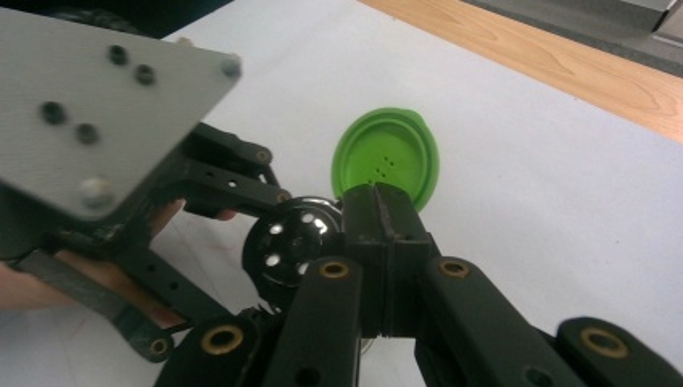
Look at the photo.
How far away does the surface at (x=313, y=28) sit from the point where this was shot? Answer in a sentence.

Measured from the camera, the surface at (x=313, y=28) is 0.383 meters away.

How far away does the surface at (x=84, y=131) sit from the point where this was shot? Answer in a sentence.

Measured from the camera, the surface at (x=84, y=131) is 0.061 meters away.

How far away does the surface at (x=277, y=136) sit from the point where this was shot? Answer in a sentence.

Measured from the camera, the surface at (x=277, y=136) is 0.298 meters away.

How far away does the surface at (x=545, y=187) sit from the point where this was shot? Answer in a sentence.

Measured from the camera, the surface at (x=545, y=187) is 0.235 meters away.

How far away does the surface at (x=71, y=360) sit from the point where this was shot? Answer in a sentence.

Measured from the camera, the surface at (x=71, y=360) is 0.212 meters away.

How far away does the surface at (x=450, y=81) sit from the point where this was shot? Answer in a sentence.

Measured from the camera, the surface at (x=450, y=81) is 0.306 meters away.

